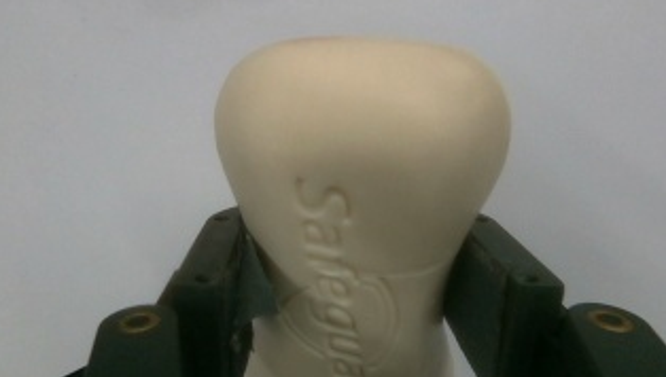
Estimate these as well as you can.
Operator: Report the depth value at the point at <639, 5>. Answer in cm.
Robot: Approximately 25.0 cm.
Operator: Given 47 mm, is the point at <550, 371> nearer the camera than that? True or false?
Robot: False.
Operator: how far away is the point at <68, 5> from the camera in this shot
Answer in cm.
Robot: Approximately 24.3 cm.
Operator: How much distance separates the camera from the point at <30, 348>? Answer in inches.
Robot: Approximately 6.5 in.
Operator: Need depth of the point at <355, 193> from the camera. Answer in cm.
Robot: Approximately 7.5 cm.
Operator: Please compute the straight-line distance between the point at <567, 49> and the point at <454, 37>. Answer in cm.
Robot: Approximately 5.5 cm.
